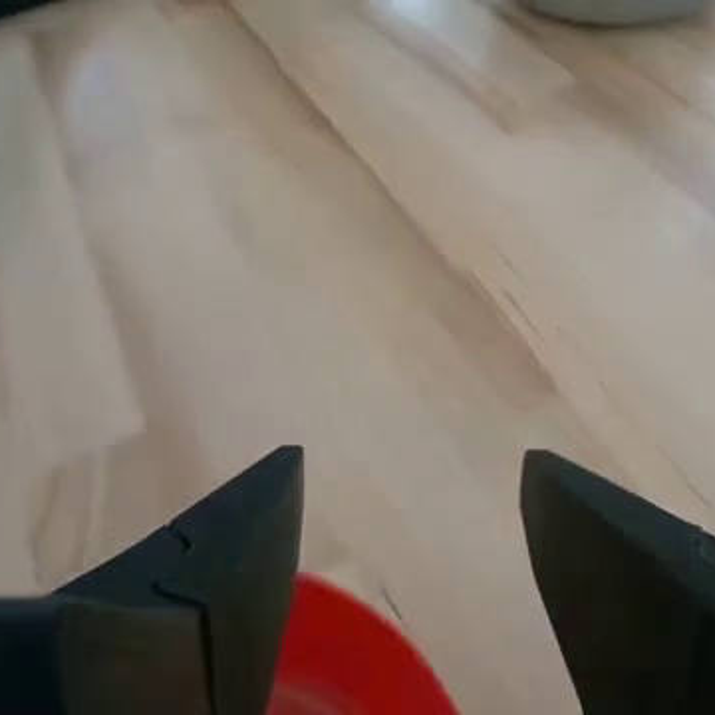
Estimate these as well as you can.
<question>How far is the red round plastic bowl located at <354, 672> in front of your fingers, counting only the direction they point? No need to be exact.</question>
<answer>I'd say 0.03 m.</answer>
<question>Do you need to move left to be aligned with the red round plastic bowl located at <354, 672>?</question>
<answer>Yes</answer>
